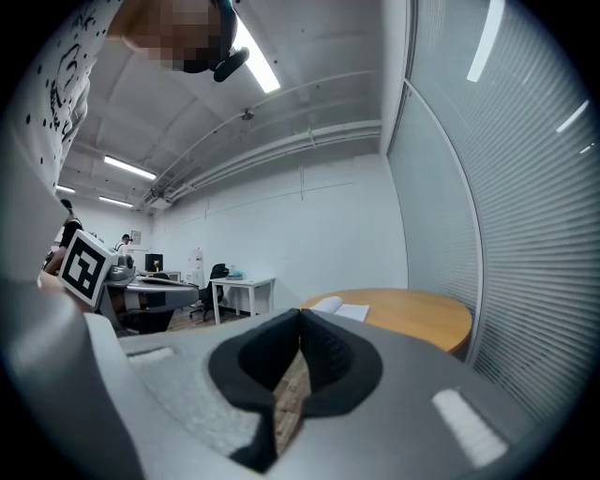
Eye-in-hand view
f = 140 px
Tell me the distance between the camera and pixel (180, 314).
A) 2258 cm
B) 218 cm
C) 1036 cm
D) 475 cm
B

Tell me the distance between the camera and pixel (232, 294).
A) 163 cm
B) 260 cm
C) 101 cm
B

Tell me the distance between the camera and pixel (288, 160).
A) 467 cm
B) 79 cm
C) 258 cm
D) 143 cm
C

Tell me the distance between the camera and pixel (169, 237).
A) 592 cm
B) 171 cm
C) 391 cm
D) 258 cm
C

Tell me the distance between the camera and pixel (226, 144).
A) 347 cm
B) 237 cm
B

